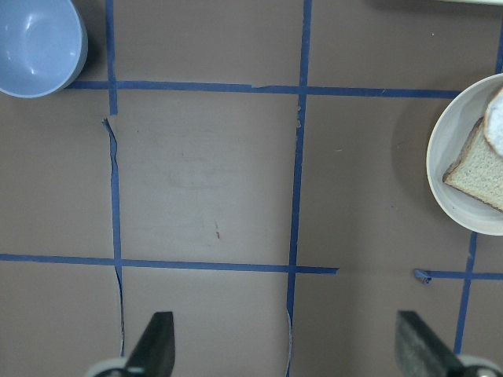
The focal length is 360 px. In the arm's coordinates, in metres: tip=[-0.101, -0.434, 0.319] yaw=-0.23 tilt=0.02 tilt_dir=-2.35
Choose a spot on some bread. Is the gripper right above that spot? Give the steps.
Bread: pixel (475, 173)
Where the gripper would land: (267, 199)
Offset right in the image ≈ 0.259 m
Offset up in the image ≈ 0.034 m
Image right, in the arm's axes = (cos(yaw), sin(yaw)) = (cos(-0.23), sin(-0.23)) = (0.974, -0.228)
Image up, in the arm's axes = (-sin(yaw), cos(yaw)) = (0.228, 0.974)
Move = offset right × image right + offset up × image up = 0.259 × (0.974, -0.228) + 0.034 × (0.228, 0.974) = (0.260, -0.026) m
Target = tip + move = (-0.101, -0.434) + (0.260, -0.026) = (0.159, -0.460) m
Distance to move = √(0.260² + (-0.026)²) = 0.261 m
Lined up (within 0.02 m)? 0.261 ≥ 0.02, so no
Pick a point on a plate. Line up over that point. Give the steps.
Plate: pixel (479, 217)
Where the gripper would land: (267, 199)
Offset right in the image ≈ 0.275 m
Offset up in the image ≈ -0.026 m
Image right, in the arm's axes = (cos(yaw), sin(yaw)) = (cos(-0.23), sin(-0.23)) = (0.974, -0.228)
Image up, in the arm's axes = (-sin(yaw), cos(yaw)) = (0.228, 0.974)
Move = offset right × image right + offset up × image up = 0.275 × (0.974, -0.228) + (-0.026) × (0.228, 0.974) = (0.262, -0.088) m
Target = tip + move = (-0.101, -0.434) + (0.262, -0.088) = (0.161, -0.522) m
Distance to move = √(0.262² + (-0.088)²) = 0.276 m
Lined up before moving (within 0.02 m)? 0.276 ≥ 0.02, so no
